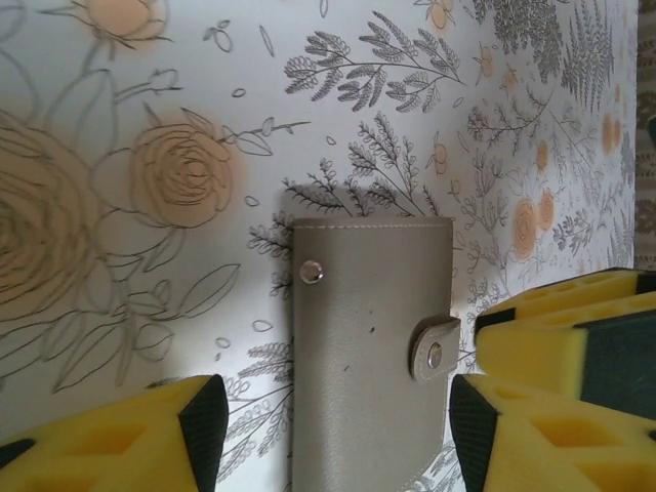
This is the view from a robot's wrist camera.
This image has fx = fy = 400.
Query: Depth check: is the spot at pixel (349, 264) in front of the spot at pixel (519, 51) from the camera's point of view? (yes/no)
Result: yes
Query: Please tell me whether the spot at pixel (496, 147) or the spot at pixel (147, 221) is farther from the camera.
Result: spot at pixel (496, 147)
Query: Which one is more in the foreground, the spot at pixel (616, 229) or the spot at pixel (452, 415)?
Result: spot at pixel (452, 415)
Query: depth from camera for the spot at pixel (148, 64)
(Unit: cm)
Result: 9.3
